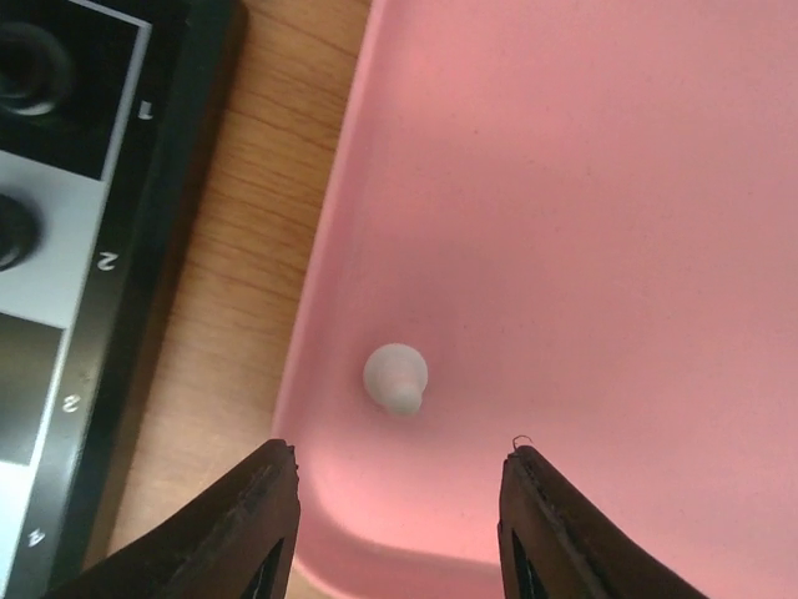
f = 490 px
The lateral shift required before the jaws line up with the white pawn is 0.1in to the left.
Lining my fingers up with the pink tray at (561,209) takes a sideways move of 1.5in to the right.
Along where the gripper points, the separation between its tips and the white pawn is 0.8in.
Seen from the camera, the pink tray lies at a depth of 4.8in.
